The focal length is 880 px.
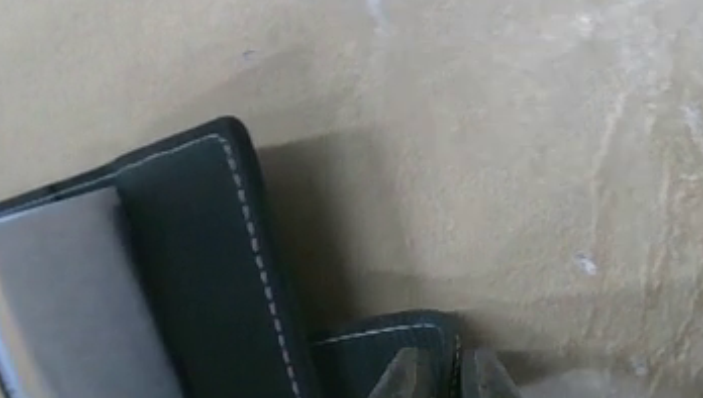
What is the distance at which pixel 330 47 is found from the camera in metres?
0.17

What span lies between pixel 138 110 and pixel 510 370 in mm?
104

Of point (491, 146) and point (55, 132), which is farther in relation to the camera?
point (55, 132)

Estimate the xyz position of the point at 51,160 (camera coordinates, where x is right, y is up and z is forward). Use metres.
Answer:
(-0.076, 0.009, 0.236)

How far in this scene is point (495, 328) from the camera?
159 mm

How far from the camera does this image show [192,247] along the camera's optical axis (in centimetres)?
16.9

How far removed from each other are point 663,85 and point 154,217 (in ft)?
0.32

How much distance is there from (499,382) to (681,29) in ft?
0.19

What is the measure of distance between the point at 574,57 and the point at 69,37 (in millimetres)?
129

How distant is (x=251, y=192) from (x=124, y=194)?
0.03m

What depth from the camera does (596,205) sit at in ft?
0.46

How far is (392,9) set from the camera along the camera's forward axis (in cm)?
15.5

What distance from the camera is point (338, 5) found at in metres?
0.16

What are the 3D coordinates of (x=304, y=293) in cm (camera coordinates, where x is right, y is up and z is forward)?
(-1.0, -2.0, 18.9)

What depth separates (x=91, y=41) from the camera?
0.21 m

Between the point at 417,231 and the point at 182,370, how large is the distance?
0.06 m

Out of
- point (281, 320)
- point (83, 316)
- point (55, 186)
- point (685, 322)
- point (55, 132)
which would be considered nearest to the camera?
point (685, 322)

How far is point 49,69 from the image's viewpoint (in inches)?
8.88

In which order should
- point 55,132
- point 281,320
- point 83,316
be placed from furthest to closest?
point 55,132 → point 83,316 → point 281,320

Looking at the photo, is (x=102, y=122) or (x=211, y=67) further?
(x=102, y=122)

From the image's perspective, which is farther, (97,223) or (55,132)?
(55,132)

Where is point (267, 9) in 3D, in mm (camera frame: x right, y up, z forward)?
(-15, 36, 174)

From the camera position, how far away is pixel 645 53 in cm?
12.8
